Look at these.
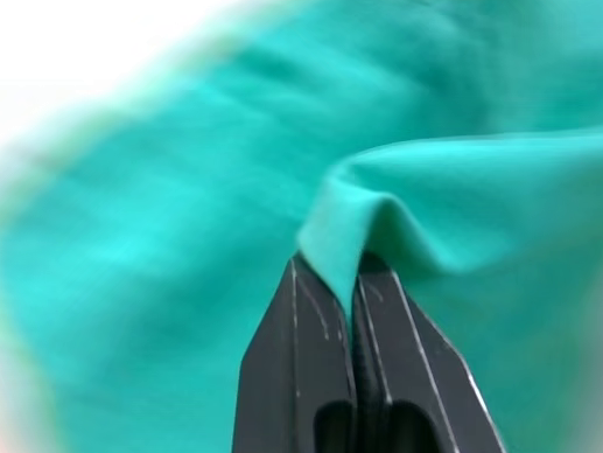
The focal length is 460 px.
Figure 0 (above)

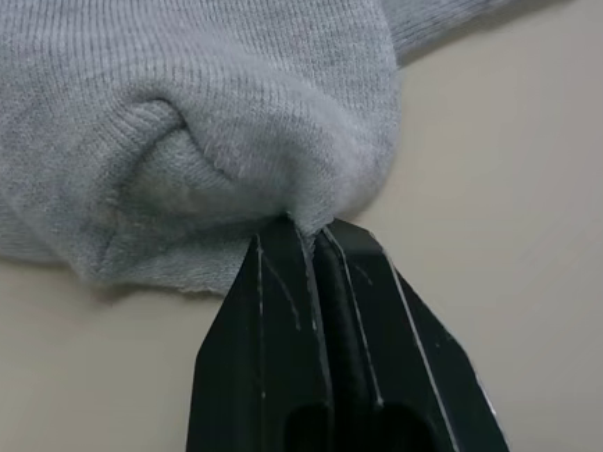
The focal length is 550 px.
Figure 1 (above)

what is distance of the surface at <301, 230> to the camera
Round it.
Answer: The surface at <301, 230> sits about 9 cm away.
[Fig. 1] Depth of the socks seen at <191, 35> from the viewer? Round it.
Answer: Approximately 9 cm.
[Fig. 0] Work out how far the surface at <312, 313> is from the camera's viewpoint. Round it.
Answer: It's 7 cm away.
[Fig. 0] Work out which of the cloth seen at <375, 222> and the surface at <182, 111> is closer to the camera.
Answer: Looks like the cloth seen at <375, 222>.
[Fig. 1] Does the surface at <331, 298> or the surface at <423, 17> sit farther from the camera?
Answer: The surface at <423, 17> sits farther back.
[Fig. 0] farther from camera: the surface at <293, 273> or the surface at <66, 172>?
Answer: My answer is the surface at <66, 172>.
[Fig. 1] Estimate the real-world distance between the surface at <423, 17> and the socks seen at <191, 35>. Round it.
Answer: Just about 5 cm.
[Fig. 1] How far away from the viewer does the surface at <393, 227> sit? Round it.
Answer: The camera is 9 cm from the surface at <393, 227>.
